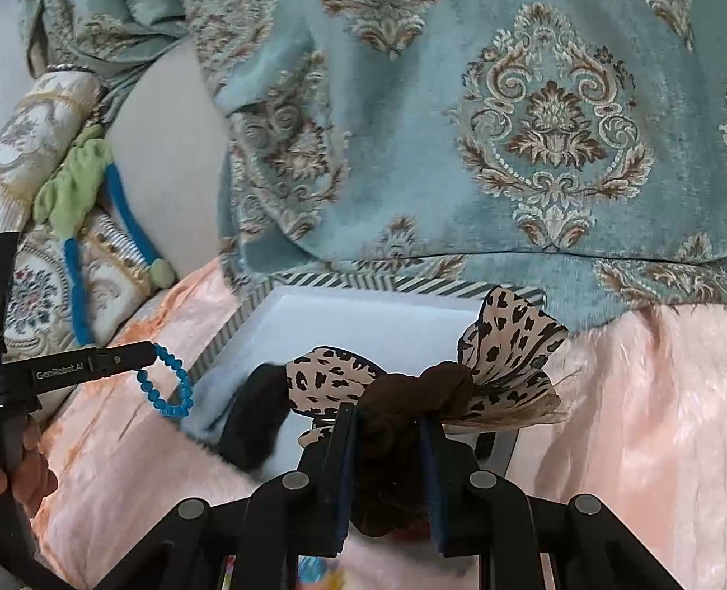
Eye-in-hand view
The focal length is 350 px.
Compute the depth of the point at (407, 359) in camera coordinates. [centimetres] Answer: Approximately 30.1 cm
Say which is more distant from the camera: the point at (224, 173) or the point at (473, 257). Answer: The point at (224, 173)
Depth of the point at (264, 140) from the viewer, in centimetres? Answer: Approximately 40.6 cm
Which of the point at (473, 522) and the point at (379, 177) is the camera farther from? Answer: The point at (379, 177)
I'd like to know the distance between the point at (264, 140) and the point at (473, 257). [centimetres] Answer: Approximately 29.8 cm
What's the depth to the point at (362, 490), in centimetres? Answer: Approximately 10.5 cm
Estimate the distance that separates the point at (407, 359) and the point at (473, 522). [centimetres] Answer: Approximately 24.0 cm
